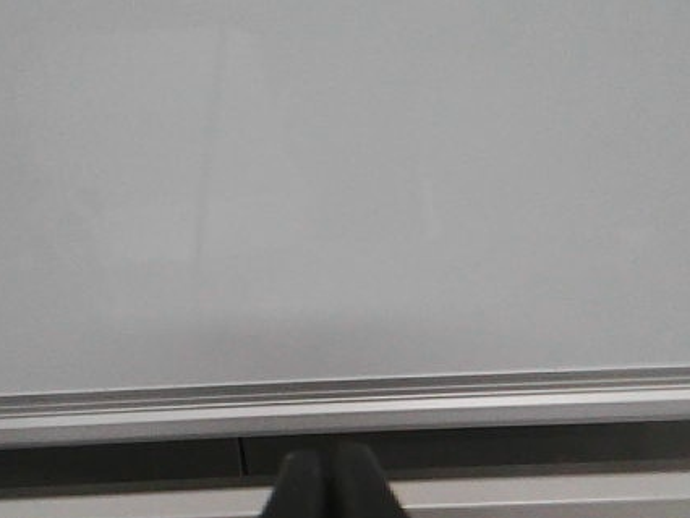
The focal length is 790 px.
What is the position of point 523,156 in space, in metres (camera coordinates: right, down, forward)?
(0.052, -0.030, 0.235)

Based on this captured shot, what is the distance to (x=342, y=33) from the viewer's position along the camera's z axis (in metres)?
0.218

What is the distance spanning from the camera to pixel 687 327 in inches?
10.37

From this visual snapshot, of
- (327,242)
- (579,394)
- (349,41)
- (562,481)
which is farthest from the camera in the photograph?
(562,481)

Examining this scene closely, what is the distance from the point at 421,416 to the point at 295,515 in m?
0.192

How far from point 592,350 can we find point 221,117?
0.144m

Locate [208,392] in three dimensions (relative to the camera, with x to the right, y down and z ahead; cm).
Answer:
(-4.8, 4.6, 27.3)

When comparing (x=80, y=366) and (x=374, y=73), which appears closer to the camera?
(x=374, y=73)

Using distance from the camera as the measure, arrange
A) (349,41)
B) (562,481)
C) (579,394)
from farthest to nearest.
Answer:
(562,481)
(579,394)
(349,41)

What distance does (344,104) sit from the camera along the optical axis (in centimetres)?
22.7

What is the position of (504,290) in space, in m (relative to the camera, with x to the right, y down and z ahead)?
(0.051, 0.010, 0.256)

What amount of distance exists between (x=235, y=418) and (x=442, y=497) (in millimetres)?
86

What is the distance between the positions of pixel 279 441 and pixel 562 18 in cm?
16.8

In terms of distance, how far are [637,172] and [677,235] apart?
0.026 meters

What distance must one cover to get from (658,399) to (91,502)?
208mm

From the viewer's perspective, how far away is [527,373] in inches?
10.63

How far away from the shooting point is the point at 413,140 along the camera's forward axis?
0.232 m

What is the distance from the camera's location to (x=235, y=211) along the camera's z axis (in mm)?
242

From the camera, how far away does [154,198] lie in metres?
0.240

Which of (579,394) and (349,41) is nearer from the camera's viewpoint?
(349,41)

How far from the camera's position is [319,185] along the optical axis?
0.782ft

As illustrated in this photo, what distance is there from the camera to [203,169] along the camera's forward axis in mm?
236
